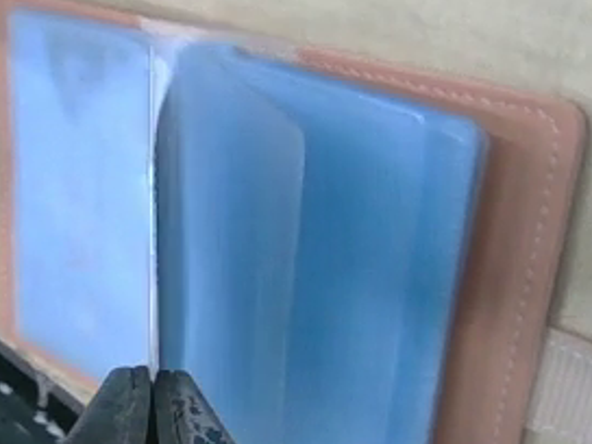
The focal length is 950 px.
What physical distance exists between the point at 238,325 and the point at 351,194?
0.040m

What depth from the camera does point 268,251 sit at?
19.7cm

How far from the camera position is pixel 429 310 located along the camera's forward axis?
0.183 m

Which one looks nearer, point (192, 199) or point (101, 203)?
point (192, 199)

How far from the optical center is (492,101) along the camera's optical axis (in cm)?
17.3

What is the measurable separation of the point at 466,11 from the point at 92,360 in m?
0.138

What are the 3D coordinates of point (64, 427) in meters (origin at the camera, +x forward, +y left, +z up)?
(0.279, 0.071, -0.062)

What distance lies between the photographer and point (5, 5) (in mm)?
246

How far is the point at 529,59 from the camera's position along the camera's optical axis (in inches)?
6.61

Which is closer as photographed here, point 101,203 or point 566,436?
point 566,436

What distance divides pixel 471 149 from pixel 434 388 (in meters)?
0.048

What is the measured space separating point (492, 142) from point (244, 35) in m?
0.059

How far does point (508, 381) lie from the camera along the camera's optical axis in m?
0.184

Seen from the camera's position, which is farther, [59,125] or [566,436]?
[59,125]

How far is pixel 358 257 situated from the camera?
0.189 m

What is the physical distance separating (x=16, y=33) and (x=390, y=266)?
0.123 meters

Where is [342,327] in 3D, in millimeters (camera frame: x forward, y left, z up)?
(196, -9, -22)

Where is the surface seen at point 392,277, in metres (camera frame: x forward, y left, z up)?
(0.185, -0.018, -0.011)

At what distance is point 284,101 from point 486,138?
0.130 feet

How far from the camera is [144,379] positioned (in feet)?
0.443

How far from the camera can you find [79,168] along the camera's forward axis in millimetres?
235
